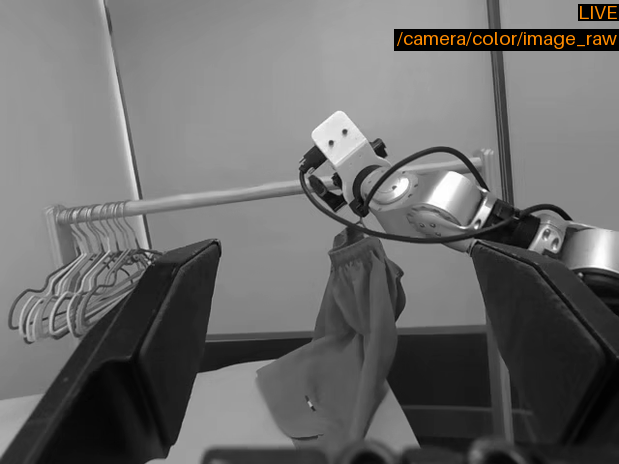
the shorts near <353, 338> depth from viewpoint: 22.3 inches
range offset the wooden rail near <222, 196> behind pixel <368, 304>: 5.8 inches
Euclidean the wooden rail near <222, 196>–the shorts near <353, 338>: 12.8 inches
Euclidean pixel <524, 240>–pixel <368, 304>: 9.4 inches
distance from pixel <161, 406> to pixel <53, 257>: 28.1 inches
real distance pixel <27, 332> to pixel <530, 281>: 26.0 inches
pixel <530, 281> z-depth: 3.1 inches
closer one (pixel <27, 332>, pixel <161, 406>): pixel <161, 406>
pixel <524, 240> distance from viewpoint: 12.6 inches
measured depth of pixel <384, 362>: 18.4 inches
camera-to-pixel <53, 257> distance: 25.6 inches
